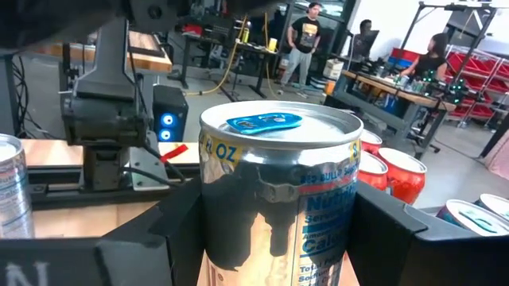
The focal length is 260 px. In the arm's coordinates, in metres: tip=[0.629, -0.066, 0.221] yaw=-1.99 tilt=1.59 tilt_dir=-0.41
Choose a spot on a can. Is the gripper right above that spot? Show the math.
Can: at (280, 173)
Spot straight below the gripper: (277, 183)
Gap right in the picture ≈ -0.008 m
Gap up in the picture ≈ -0.038 m (as if seen from straight overhead; perspective puts the point's pixel above the landing spot)
Picture right, in the arm's axes = (cos(yaw), sin(yaw)) = (cos(-1.99), sin(-1.99)) = (-0.407, -0.913)
Picture up, in the arm's axes = (-sin(yaw), cos(yaw)) = (0.913, -0.407)
Move = gap right * picture right + gap up * picture up = -0.008 * (-0.407, -0.913) + (-0.038) * (0.913, -0.407) = (-0.031, 0.023) m
New position = tip + move = (0.629, -0.066) + (-0.031, 0.023) = (0.598, -0.043) m
Distance to move = sqrt((-0.031)^2 + 0.023^2) = 0.039 m
Lined up (within 0.02 m)? 0.039 >= 0.02, so no
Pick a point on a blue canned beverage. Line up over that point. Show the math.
Blue canned beverage: at (465, 214)
Spot straight below the gripper: (277, 183)
Gap right in the picture ≈ 0.159 m
Gap up in the picture ≈ 0.065 m (as if seen from straight overhead; perspective puts the point's pixel below the landing spot)
Picture right, in the arm's axes = (cos(yaw), sin(yaw)) = (cos(-1.99), sin(-1.99)) = (-0.407, -0.913)
Picture up, in the arm's axes = (-sin(yaw), cos(yaw)) = (0.913, -0.407)
Move = gap right * picture right + gap up * picture up = 0.159 * (-0.407, -0.913) + 0.065 * (0.913, -0.407) = (-0.005, -0.172) m
New position = tip + move = (0.629, -0.066) + (-0.005, -0.172) = (0.624, -0.238) m
Distance to move = sqrt((-0.005)^2 + (-0.172)^2) = 0.172 m
Lined up already (within 0.02 m)? 0.172 >= 0.02, so no
